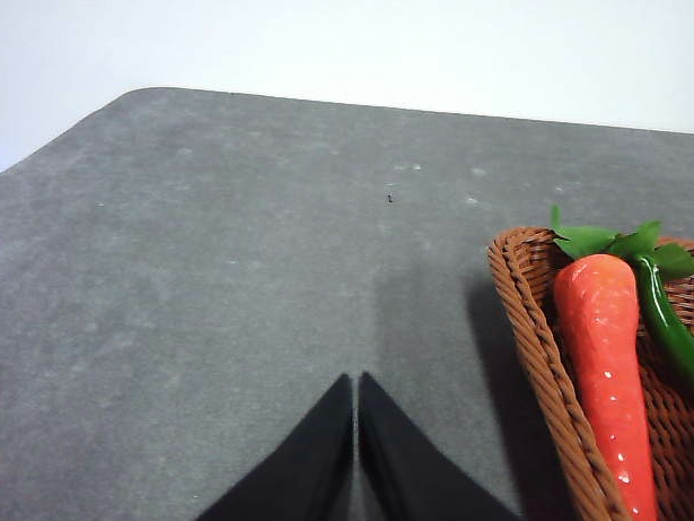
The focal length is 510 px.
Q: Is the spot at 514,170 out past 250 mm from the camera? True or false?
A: True
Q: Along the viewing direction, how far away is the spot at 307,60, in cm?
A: 69
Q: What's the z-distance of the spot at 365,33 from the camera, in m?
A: 0.67
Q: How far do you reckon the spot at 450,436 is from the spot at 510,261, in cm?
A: 10
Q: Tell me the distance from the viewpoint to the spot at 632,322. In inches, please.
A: 10
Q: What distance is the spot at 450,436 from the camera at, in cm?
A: 26
